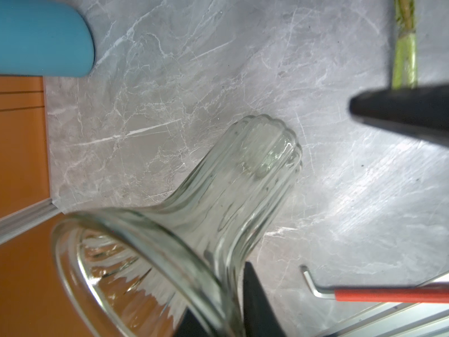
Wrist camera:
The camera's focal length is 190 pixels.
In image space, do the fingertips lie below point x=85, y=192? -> yes
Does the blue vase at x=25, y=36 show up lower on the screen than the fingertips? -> no
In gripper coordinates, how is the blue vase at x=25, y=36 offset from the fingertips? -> 25.3 cm left, 11.6 cm up, 22.2 cm forward
